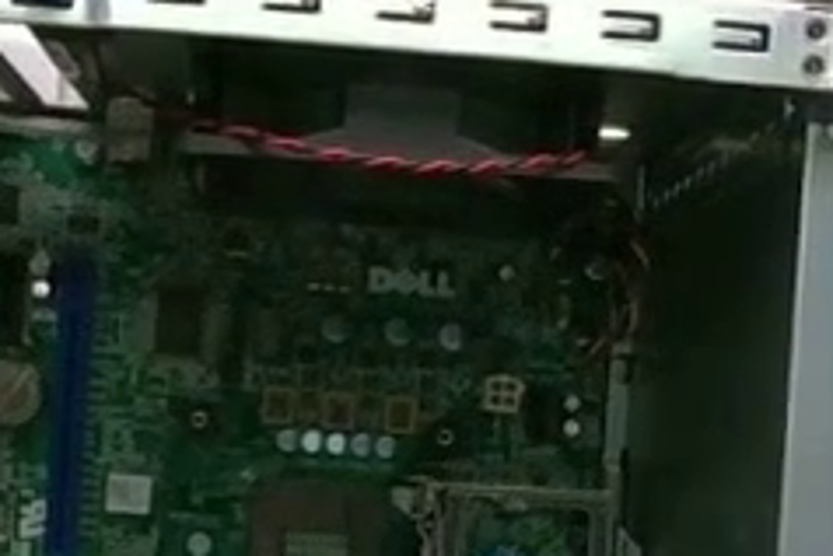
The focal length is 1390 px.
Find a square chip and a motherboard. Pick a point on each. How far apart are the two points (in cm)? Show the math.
Square chip: at (313, 533), depth ~ 42.0 cm
Motherboard: at (141, 400), depth ~ 41.7 cm
Gap across the image ~ 6.5 cm
Depth gap = 42.0 - 41.7 = 0.3 cm
Distance = sqrt(gap across the image**2 + depth gap**2) = sqrt(6.5**2 + 0.3**2) = 6.5 cm
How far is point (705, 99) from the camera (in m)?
0.29
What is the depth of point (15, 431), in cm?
41.5
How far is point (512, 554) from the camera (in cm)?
42.3
